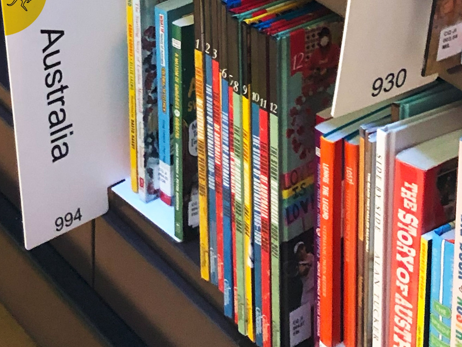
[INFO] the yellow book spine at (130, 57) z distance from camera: 119.3 centimeters
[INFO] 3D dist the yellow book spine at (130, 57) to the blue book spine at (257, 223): 23.5 centimeters
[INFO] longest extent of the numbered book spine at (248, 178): 27.7 centimeters
